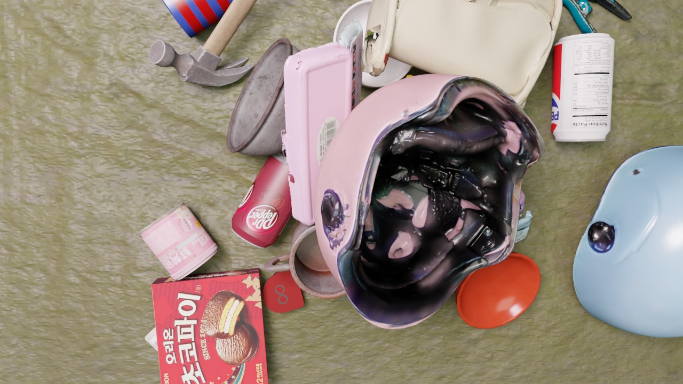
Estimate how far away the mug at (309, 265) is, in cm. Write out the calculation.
Endpoints: (290, 248), (345, 293)
Real span ≈ 8.9 cm
Span in pixels = sqrt((345 - 290)^2 + (293 - 248)^2) = 71 px
Focal length ≈ 490 px
Depth = focal length * real span / span in pixels = 490 * 8.9 / 71 = 61.4 cm
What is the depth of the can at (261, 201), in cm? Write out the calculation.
Endpoints: (284, 156), (236, 234)
Real span ≈ 11.6 cm
Span in pixels = sqrt((284 - 236)^2 + (234 - 156)^2) = 92 px
Depth = focal length * real span / span in pixels = 490 * 11.6 / 92 = 61.8 cm
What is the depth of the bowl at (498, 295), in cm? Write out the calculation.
Endpoints: (458, 312), (539, 273)
Real span ≈ 12.3 cm
Span in pixels = sqrt((539 - 458)^2 + (312 - 273)^2) = 90 px
Depth = focal length * real span / span in pixels = 490 * 12.3 / 90 = 67.0 cm
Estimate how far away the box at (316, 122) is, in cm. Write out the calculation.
Endpoints: (320, 46), (313, 223)
Real span ≈ 19.8 cm
Span in pixels = sqrt((320 - 313)^2 + (223 - 46)^2) = 177 px
Depth = focal length * real span / span in pixels = 490 * 19.8 / 177 = 54.8 cm
